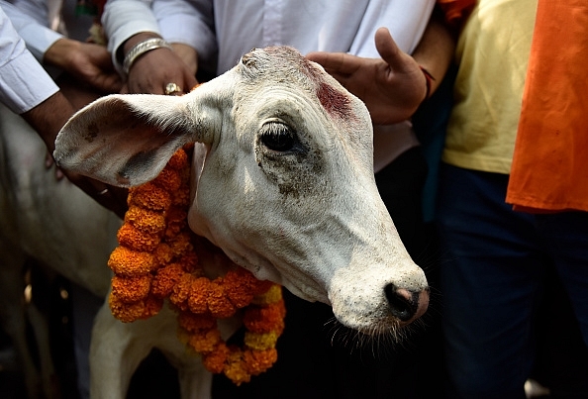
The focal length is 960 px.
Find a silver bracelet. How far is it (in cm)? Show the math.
Position in the image: (143, 50)
Endpoints: (123, 62), (162, 39)
Size in the image = sqrt((162 - 123)^2 + (62 - 39)^2) = 45 px
Real size ≈ 6.5 cm
Depth = focal length * real size / size in the image = 960 * 6.5 / 45 = 138.7 cm
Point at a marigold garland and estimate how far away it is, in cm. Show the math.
Position in the image: (185, 281)
Endpoints: (128, 198), (262, 370)
Size in the image = sqrt((262 - 128)^2 + (370 - 198)^2) = 218 px
Real size ≈ 28.8 cm
Depth = focal length * real size / size in the image = 960 * 28.8 / 218 = 126.8 cm
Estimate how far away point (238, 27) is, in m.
1.437
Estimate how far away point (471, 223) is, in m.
1.489
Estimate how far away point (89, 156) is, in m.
1.182
